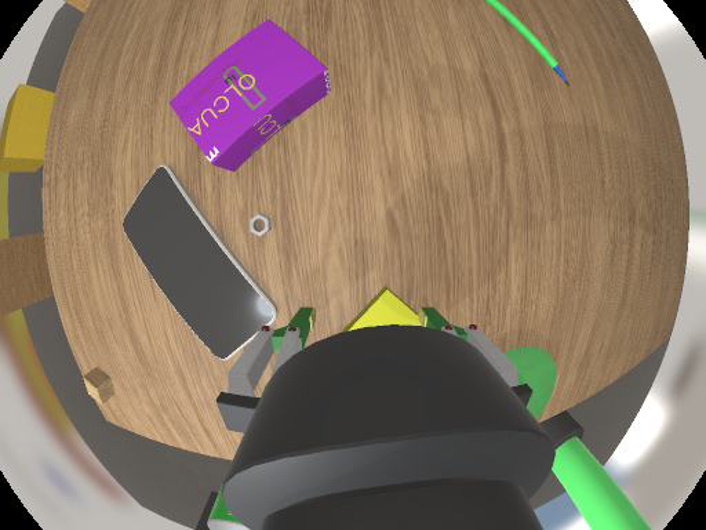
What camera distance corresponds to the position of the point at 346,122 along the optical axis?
15.1 centimetres

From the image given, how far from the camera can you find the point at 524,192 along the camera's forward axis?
0.161 meters

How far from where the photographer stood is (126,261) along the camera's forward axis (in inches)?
6.55

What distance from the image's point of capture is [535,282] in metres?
0.176

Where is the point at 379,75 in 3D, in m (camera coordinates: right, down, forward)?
(0.019, -0.134, 0.144)

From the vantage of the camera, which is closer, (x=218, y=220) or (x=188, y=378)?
(x=218, y=220)

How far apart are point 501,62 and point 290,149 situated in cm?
19.1

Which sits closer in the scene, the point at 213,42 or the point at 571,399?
the point at 213,42

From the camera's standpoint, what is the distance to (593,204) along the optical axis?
0.163m

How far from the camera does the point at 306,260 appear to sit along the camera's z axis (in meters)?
0.169

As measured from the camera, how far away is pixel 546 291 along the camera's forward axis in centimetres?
17.8

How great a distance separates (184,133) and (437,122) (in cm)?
19.1

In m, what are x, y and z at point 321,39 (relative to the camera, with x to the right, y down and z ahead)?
(-0.023, -0.169, 0.137)

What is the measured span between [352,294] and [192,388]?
0.606 ft

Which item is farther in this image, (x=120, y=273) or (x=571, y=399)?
(x=571, y=399)

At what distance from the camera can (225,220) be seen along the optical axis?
163 mm

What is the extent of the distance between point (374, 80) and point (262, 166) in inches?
3.90
